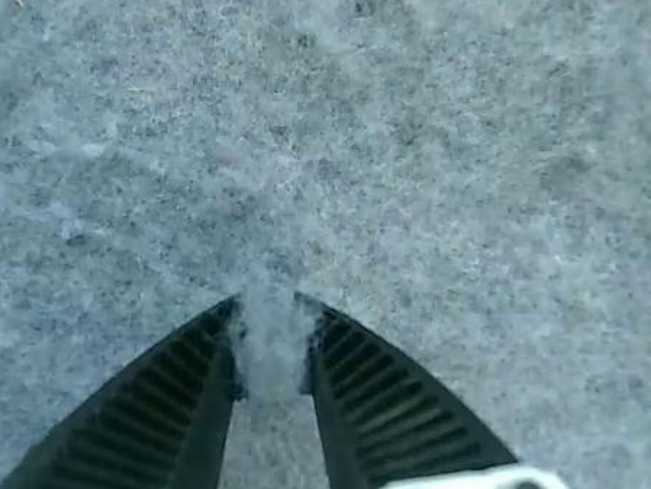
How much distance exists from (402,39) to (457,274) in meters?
0.048

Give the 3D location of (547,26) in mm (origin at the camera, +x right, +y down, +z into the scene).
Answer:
(44, -43, 132)

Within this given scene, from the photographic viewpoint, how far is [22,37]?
13.1cm

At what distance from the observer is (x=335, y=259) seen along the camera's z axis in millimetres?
132

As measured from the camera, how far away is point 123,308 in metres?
0.132

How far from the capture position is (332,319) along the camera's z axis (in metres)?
0.123

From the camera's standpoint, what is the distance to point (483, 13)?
132 millimetres

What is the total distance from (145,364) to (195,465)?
0.73 inches

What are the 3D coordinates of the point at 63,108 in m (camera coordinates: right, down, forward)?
(-0.054, -0.028, 0.131)

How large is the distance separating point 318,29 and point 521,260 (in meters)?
0.061

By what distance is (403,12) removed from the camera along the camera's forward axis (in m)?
0.131

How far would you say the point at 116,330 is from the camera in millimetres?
132

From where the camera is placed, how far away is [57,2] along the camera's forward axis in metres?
0.131

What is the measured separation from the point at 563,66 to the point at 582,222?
0.031m

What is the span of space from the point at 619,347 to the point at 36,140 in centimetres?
12.3

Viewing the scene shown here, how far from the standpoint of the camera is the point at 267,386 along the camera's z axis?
0.130 m

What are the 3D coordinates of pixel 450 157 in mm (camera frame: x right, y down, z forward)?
(25, -17, 132)

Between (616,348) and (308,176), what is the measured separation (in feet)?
0.226
